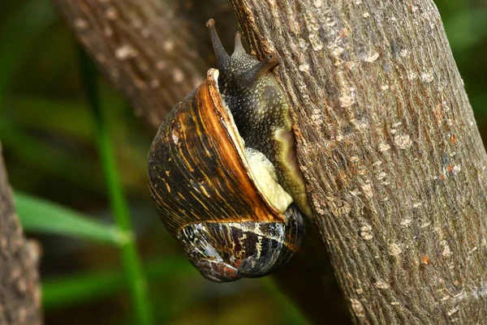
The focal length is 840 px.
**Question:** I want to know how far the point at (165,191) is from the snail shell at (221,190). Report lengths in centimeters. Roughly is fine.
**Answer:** 1

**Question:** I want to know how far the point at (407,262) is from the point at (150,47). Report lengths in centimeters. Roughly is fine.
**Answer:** 7

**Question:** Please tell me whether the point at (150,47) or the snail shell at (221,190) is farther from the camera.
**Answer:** point at (150,47)

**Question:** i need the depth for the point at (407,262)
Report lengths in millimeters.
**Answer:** 119

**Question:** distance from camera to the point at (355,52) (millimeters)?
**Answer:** 112

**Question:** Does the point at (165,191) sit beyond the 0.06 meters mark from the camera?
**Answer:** yep

